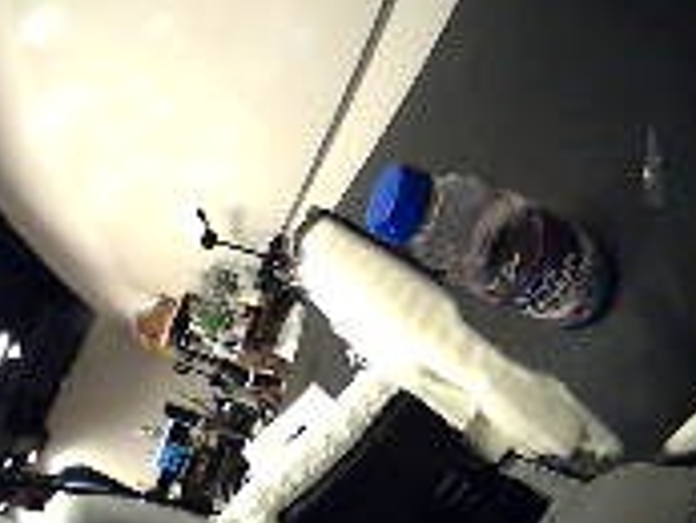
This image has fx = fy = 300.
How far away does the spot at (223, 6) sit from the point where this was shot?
approx. 58.4 centimeters

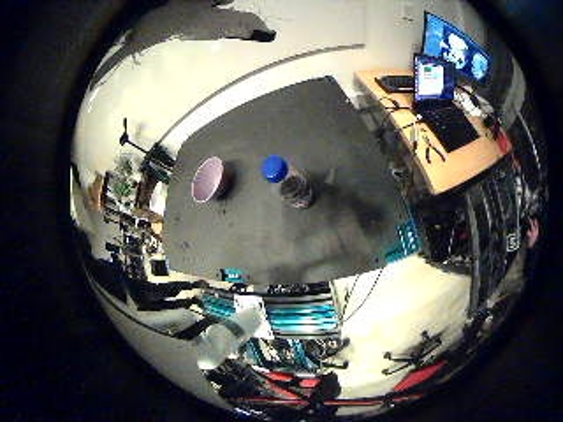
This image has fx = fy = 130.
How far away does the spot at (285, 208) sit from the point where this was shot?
approx. 38.0 centimeters

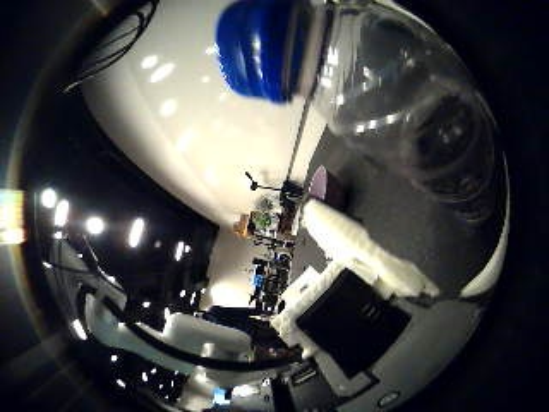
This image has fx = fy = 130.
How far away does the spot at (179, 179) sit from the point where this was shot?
approx. 209.8 centimeters

